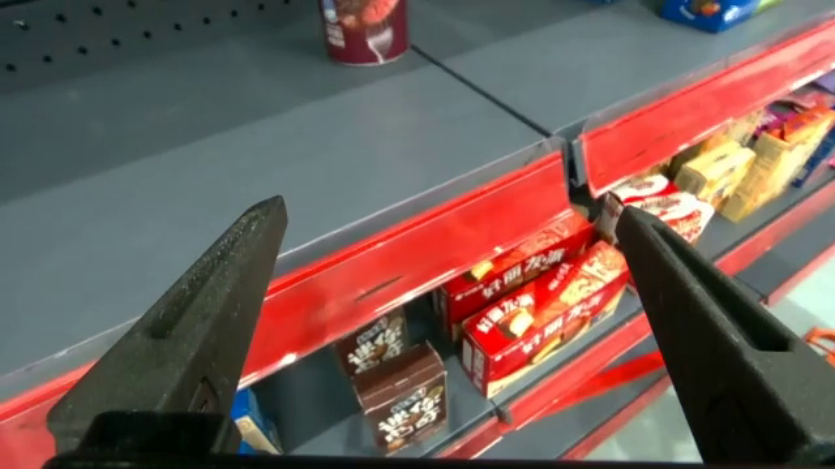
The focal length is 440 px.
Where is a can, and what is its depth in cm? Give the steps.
Location: (367, 26)
Endpoints: (325, 32), (407, 32)
Span in the image = 407 - 325 = 82 px
Real span ≈ 6.1 cm
Depth = focal length * real span / span in the image = 440 * 6.1 / 82 = 32.7 cm
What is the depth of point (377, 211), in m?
0.22
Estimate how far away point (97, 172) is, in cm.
26.8
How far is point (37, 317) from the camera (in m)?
0.19
